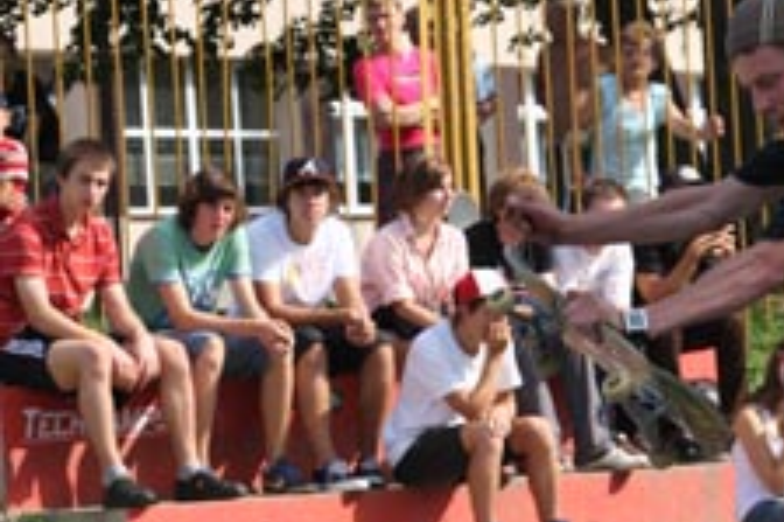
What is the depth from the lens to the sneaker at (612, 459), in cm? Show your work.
Edges: (574, 459), (650, 463)
True size parallel to the image plane ≈ 33.3 cm
Size in pixels = sqrt((650 - 574)^2 + (463 - 459)^2) = 76 px
Focal length ≈ 3480 px
Depth = focal length * true size / size in pixels = 3480 * 33.3 / 76 = 1524.8 cm
